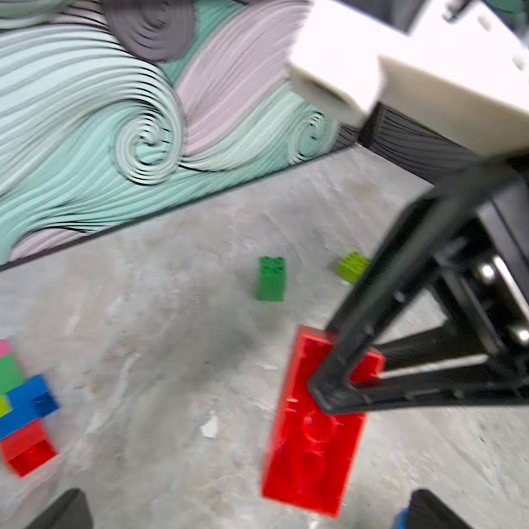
[request] Is the red lego brick @ column 311, row 439 located at the right of the gripper, in this picture?
[reply] yes
[request] How far ahead of the fingertips, along the approach axis, is the red lego brick @ column 311, row 439, in cm? Reply in plain English.
[reply] I'd say 4.3 cm.
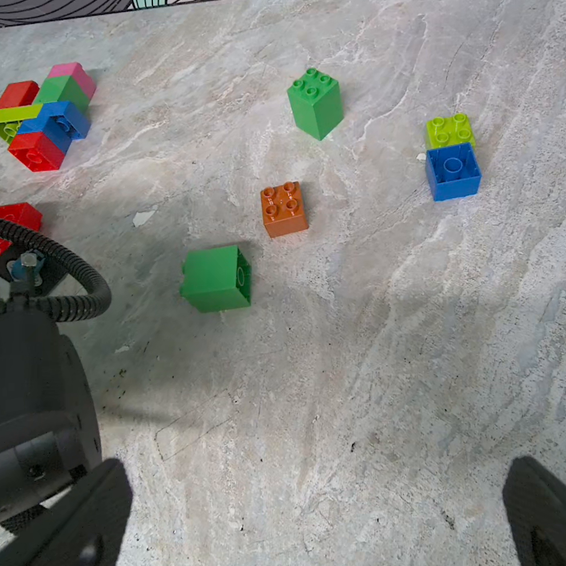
[request] Is the green brick @ column 217, row 278 located at the right of the gripper, in this picture?
[reply] no
[request] How far ahead of the fingertips, along the approach axis, is the green brick @ column 217, row 278, in cm? Reply in plain English.
[reply] I'd say 17.1 cm.
